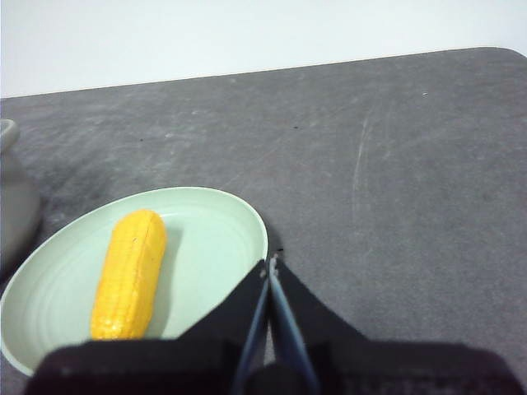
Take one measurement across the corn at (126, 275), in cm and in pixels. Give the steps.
Actual span ~ 3.9 cm
Opposite edges: (102, 270), (157, 282)
Span in pixels = sqrt((157 - 102)**2 + (282 - 270)**2) = 56 px
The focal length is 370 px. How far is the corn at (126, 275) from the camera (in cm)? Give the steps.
Depth = focal length * actual span / span in pixels = 370 * 3.9 / 56 = 25.8 cm
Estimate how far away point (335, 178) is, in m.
0.39
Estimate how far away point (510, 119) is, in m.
0.45
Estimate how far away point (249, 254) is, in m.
0.30
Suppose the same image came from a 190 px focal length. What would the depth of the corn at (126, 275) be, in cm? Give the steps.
Depth = focal length * actual span / span in pixels = 190 * 3.9 / 56 = 13.2 cm
